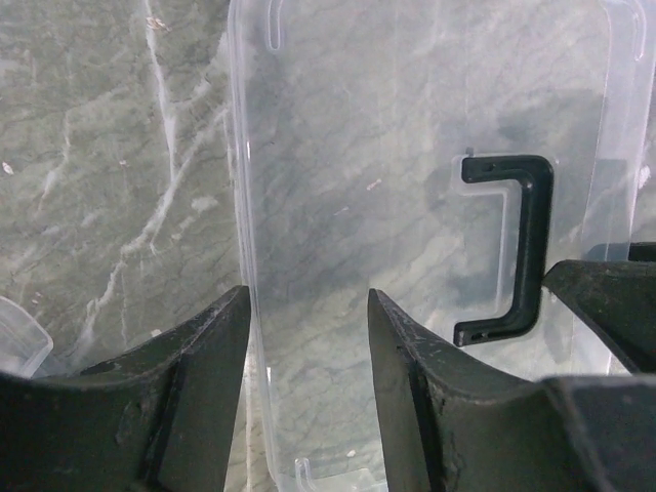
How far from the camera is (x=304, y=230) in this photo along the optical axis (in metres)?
0.161

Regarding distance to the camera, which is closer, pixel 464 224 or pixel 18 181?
pixel 18 181

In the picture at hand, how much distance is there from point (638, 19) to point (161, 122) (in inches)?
8.29

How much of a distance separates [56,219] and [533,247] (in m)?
0.181

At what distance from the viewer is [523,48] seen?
168mm

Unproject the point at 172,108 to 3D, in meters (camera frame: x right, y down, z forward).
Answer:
(-0.053, -0.049, 0.138)

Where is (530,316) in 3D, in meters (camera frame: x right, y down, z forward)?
(0.088, 0.029, 0.172)

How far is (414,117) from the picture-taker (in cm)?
16.2

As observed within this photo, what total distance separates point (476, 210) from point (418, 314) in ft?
0.176

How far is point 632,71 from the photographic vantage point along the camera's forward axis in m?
0.186

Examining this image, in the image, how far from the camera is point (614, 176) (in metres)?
0.197

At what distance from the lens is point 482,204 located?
180 mm

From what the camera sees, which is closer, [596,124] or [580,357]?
[596,124]

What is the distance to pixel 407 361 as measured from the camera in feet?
0.287

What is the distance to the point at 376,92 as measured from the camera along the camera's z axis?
15.5 cm

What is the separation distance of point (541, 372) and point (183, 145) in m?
0.210

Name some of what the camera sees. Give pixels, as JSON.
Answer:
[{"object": "clear plastic lid", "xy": [410, 154]}]
